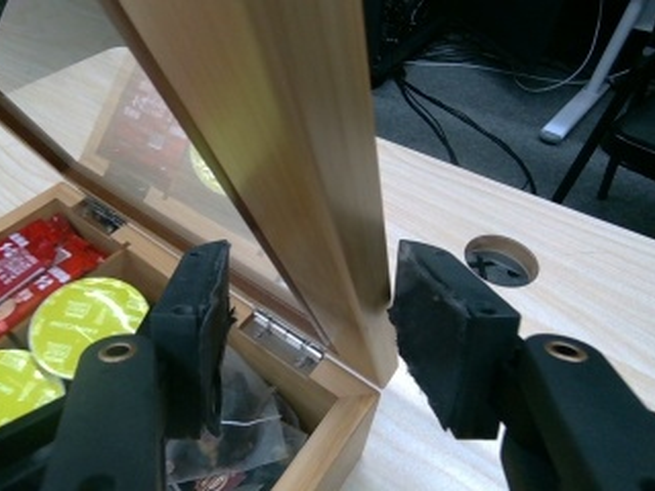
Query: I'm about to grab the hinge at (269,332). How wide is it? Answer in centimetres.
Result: 1.5 cm
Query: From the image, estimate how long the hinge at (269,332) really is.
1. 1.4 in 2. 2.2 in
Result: 1.
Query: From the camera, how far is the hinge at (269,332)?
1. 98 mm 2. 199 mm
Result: 2.
